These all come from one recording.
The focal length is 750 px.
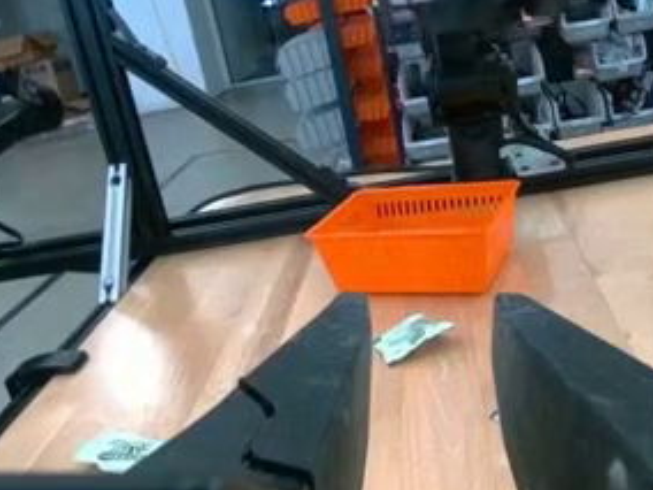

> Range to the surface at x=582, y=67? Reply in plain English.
Estimated at 2272 mm.
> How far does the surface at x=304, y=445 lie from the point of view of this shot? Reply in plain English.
Depth: 64 mm.
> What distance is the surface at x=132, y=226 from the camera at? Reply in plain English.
Close to 793 mm.
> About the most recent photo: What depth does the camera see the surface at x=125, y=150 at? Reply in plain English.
About 769 mm.
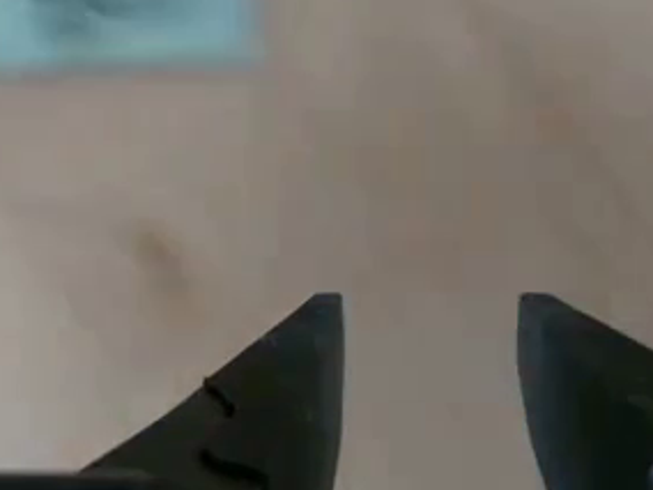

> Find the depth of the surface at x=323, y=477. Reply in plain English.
86 mm from the camera.
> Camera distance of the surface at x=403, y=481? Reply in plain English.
Depth: 150 mm.
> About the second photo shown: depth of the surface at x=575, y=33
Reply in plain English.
123 mm, roughly.
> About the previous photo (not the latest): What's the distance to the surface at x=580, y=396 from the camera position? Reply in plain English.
Somewhere near 73 mm.
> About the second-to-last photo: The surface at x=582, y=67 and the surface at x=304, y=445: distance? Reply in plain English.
My estimate is 2419 mm.
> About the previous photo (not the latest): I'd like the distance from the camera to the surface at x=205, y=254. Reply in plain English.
Close to 786 mm.
